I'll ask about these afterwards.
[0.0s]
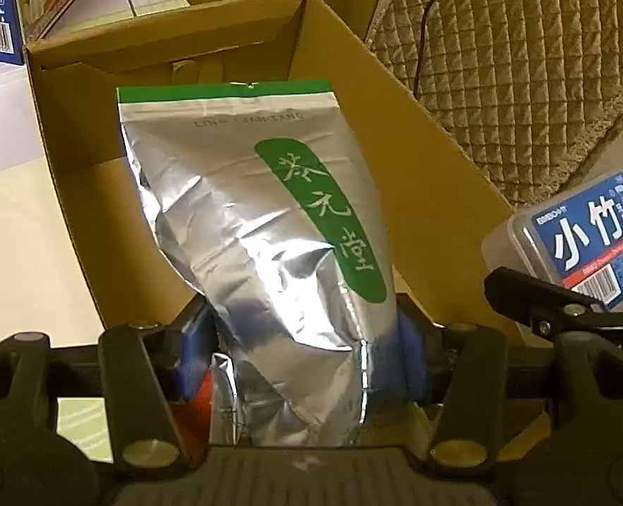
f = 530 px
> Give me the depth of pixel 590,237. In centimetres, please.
18.9 cm
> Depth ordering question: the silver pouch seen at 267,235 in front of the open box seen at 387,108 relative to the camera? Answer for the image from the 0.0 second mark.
yes
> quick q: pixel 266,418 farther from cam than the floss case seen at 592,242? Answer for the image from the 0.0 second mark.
no
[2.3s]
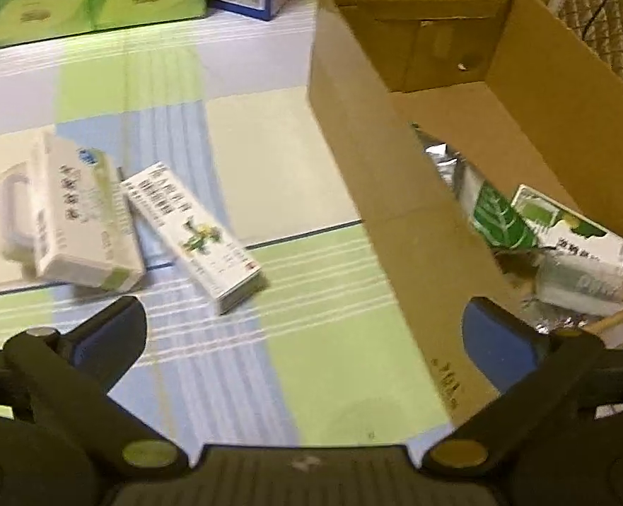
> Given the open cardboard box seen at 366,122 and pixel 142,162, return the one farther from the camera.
pixel 142,162
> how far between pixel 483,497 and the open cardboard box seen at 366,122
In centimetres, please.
32.8 cm
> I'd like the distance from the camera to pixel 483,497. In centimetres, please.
5.7 cm
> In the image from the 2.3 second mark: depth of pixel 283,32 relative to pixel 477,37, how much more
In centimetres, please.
7.8 cm
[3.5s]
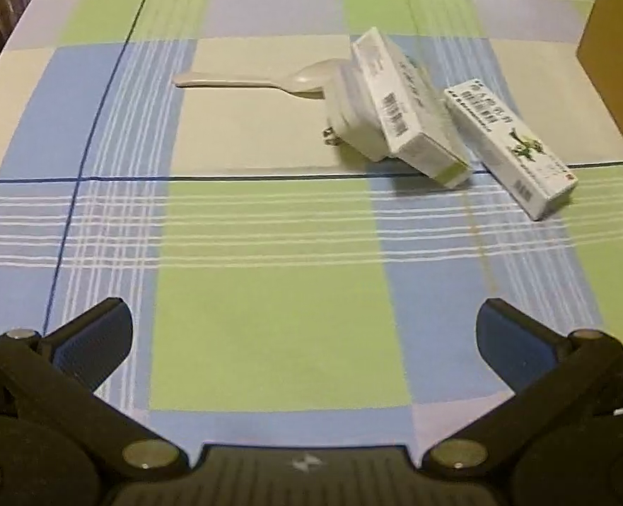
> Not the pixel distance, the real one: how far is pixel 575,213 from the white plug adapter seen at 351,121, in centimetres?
18.9 cm
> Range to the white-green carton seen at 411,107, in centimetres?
33.2 cm
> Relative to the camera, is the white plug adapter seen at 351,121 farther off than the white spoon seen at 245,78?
no
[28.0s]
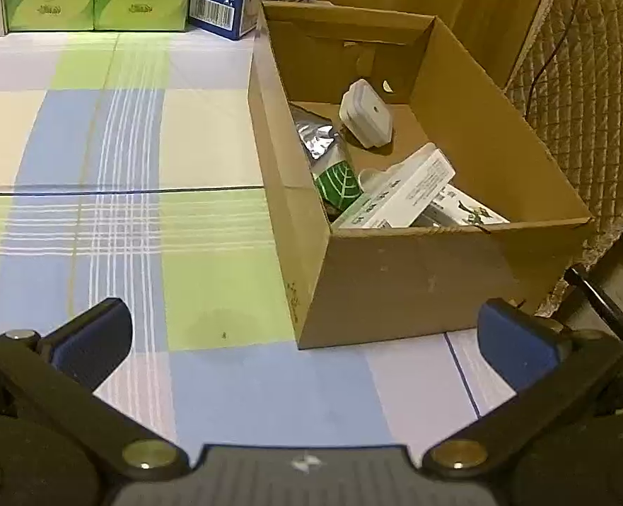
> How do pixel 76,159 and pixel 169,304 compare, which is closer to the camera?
pixel 169,304
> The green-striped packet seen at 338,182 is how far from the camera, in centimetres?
45.1 cm
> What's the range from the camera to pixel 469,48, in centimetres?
99.4 cm
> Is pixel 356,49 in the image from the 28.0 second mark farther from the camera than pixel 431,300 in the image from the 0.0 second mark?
yes
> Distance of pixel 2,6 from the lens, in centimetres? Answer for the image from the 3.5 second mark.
131.6 cm
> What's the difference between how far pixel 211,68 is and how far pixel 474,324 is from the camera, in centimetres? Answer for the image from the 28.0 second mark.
20.3 cm
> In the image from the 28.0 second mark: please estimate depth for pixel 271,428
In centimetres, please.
35.3 cm
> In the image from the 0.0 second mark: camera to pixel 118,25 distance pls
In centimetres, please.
29.3 cm
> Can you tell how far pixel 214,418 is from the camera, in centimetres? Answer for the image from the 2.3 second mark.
32.1 cm
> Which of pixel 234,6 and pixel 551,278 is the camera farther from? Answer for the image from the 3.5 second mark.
pixel 234,6
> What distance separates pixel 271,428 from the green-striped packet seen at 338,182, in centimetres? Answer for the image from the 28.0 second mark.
21.4 cm
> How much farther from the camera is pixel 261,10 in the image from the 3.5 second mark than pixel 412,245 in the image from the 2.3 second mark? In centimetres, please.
15.5 cm
